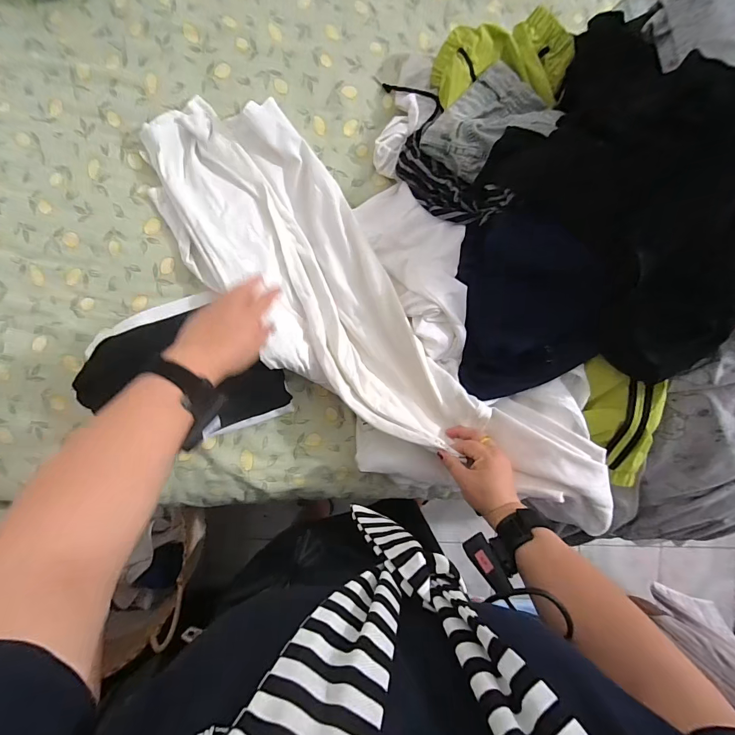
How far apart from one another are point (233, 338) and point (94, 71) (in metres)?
0.544

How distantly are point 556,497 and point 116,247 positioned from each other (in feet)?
2.465

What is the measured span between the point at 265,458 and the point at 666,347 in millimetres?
575

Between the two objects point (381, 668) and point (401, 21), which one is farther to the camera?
point (401, 21)

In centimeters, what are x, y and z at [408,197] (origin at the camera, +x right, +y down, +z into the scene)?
(6.6, -27.3, 61.1)

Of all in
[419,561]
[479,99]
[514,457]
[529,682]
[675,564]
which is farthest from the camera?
[675,564]

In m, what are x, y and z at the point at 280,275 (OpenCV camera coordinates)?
(-0.138, -0.148, 0.610)

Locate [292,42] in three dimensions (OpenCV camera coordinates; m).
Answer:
(-0.121, -0.526, 0.617)

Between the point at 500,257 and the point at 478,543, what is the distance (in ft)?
1.243

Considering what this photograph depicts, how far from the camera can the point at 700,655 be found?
2.816 feet

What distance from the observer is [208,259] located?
58.0cm

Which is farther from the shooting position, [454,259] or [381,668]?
[454,259]

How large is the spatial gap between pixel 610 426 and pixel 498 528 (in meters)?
0.206

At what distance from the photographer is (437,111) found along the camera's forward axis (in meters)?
0.615

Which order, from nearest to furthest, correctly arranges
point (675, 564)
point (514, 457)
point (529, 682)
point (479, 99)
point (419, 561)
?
1. point (529, 682)
2. point (419, 561)
3. point (514, 457)
4. point (479, 99)
5. point (675, 564)

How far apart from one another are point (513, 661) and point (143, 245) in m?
0.682

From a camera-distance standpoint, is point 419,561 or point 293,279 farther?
point 293,279

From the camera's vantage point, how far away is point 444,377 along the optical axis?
0.559m

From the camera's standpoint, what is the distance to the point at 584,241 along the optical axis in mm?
472

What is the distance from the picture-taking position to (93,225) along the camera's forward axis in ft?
1.942

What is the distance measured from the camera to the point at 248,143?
616mm

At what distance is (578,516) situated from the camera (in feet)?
1.908

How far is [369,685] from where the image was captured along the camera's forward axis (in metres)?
0.177
